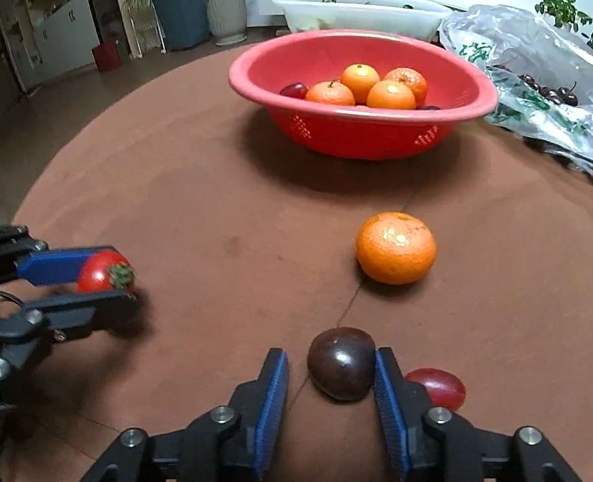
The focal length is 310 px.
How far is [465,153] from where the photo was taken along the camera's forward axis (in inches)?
8.14

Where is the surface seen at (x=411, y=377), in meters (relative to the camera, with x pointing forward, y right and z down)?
(0.104, 0.043, 0.052)

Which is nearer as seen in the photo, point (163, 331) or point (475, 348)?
point (475, 348)

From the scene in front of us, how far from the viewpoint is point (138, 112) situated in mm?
305

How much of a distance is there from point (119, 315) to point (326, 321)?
0.304ft

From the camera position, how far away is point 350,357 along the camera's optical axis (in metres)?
0.106

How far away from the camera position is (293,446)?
0.101 m

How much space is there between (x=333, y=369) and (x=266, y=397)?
0.099 feet

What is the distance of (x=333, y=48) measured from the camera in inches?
10.03

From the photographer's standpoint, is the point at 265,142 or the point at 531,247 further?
the point at 265,142

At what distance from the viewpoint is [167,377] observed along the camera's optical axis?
123 mm

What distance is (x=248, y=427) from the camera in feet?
0.240

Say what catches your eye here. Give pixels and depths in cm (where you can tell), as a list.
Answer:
- round table (206, 191): 19.7 cm
- orange mandarin (395, 247): 12.2 cm
- clear plastic bag (576, 84)
- dark plum (342, 370): 10.4 cm
- white tub (358, 11): 24.3 cm
- red grape (438, 387): 9.8 cm

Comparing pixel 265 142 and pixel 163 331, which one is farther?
pixel 265 142

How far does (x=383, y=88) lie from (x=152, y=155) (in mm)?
190

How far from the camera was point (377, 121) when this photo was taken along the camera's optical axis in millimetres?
137

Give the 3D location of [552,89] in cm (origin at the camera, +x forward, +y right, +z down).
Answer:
(22.7, 27.3, -18.3)

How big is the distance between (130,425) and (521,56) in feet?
1.471
